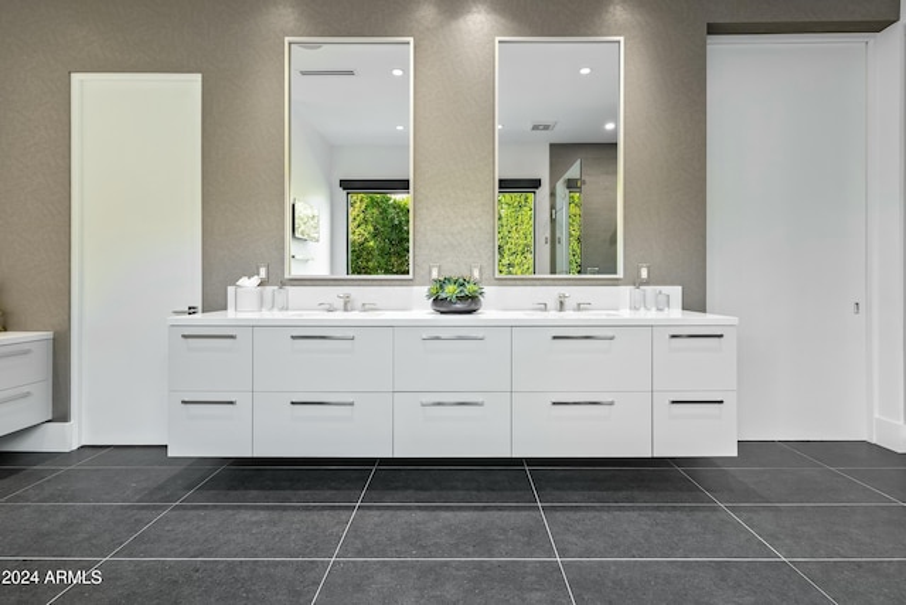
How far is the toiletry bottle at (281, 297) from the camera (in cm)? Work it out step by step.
Edges: (281, 280), (281, 311)
True size: about 17.7 cm
Apparent size = 311 - 280 = 31 px
Focal length: about 500 px
Depth = focal length * true size / apparent size = 500 * 17.7 / 31 = 285.5 cm
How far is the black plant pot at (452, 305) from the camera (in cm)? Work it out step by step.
Edges: (430, 306), (481, 305)
True size: about 26.3 cm
Apparent size = sqrt((481 - 430)^2 + (306 - 305)^2) = 51 px
Depth = focal length * true size / apparent size = 500 * 26.3 / 51 = 257.8 cm
